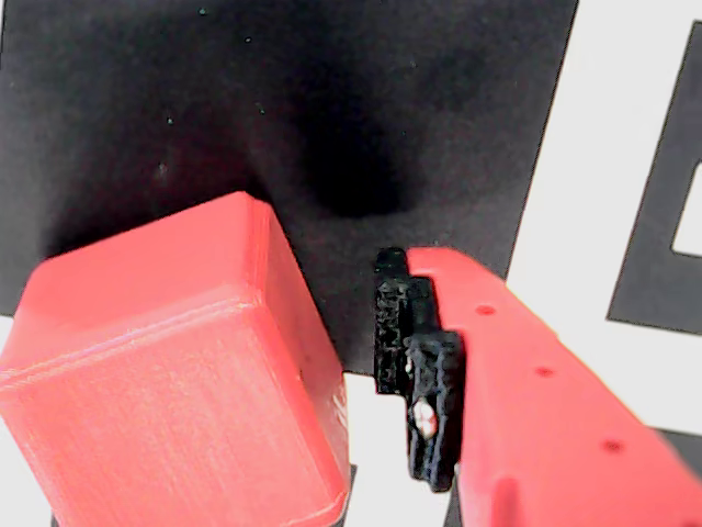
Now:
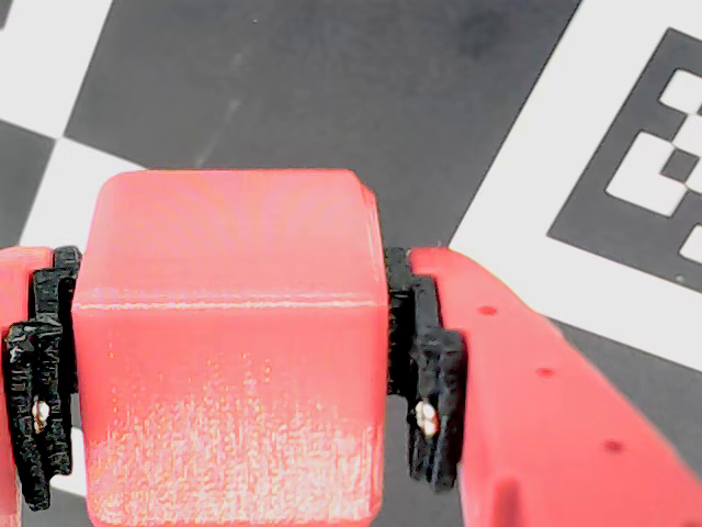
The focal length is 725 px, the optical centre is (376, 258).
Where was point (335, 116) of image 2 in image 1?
hidden
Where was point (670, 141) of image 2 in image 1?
out of view
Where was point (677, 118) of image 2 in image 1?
out of view
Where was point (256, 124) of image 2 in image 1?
hidden
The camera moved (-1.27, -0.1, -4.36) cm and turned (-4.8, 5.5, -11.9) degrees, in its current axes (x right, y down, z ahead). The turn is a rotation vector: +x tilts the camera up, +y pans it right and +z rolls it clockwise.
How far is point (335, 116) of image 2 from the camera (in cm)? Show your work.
Match in image 1: hidden, so can't triangulate
Depth by eye ≈ 21.5 cm
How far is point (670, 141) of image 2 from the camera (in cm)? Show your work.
Match in image 1: out of view, so can't triangulate
Depth by eye ≈ 21.6 cm
